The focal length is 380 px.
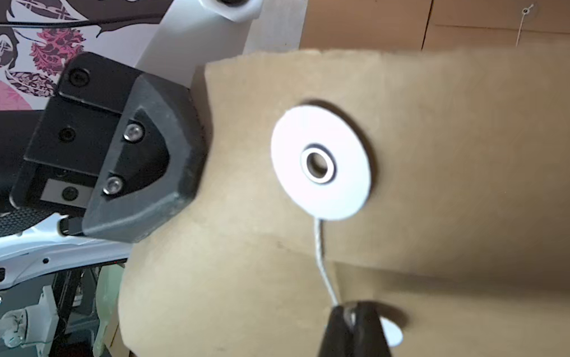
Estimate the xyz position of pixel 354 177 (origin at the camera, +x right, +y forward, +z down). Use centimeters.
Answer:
(1.5, 7.9, -0.1)

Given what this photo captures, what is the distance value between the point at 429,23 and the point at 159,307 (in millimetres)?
424

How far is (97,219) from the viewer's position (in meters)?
0.157

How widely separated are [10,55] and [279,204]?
2.433 ft

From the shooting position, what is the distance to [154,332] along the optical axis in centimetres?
17.3

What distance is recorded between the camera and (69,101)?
0.577ft

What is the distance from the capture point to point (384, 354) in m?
0.079

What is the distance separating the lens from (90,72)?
0.550ft

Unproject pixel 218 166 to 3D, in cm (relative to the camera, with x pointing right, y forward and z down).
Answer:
(-1.8, 11.5, -0.4)

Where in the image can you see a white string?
(320,240)

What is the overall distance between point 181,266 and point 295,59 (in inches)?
3.36

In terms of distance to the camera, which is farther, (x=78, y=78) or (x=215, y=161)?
(x=78, y=78)

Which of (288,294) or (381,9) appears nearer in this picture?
(288,294)

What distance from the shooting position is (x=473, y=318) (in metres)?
0.094

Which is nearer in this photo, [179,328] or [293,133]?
[293,133]

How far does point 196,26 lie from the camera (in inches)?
7.32

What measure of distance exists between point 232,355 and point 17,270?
1.202 feet

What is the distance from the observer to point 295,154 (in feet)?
0.293
